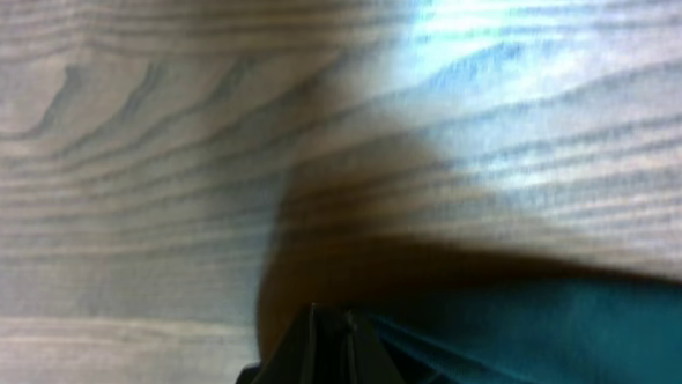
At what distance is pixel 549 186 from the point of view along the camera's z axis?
0.453 feet

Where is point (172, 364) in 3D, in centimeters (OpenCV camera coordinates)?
(-9.1, 9.3, 20.0)

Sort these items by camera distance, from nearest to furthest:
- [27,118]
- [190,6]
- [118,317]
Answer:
[190,6]
[27,118]
[118,317]

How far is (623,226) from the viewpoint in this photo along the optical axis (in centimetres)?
14.4

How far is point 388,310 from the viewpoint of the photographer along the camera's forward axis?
165 mm

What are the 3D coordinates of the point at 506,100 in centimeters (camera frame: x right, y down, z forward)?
(5.5, -3.0, 12.4)

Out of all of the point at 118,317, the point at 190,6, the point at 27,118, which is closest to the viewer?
the point at 190,6

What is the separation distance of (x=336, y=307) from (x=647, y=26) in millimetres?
150

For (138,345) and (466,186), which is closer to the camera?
(466,186)

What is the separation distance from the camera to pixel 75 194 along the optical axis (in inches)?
5.97

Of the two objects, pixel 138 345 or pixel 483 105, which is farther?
pixel 138 345

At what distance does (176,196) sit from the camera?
0.15 meters

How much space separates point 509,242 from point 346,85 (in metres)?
0.09

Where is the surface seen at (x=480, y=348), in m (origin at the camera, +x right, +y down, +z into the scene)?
(0.060, 0.067, 0.161)

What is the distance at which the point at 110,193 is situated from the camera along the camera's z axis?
0.15 metres

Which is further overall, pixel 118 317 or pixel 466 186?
pixel 118 317

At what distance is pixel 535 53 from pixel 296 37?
0.246 ft

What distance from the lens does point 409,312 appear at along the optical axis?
0.16 m

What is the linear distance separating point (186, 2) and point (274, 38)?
0.03 m

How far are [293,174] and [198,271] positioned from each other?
68 mm

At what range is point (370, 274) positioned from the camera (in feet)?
0.53

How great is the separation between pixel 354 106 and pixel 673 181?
11.7 cm

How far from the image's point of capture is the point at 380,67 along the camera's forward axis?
0.12 meters
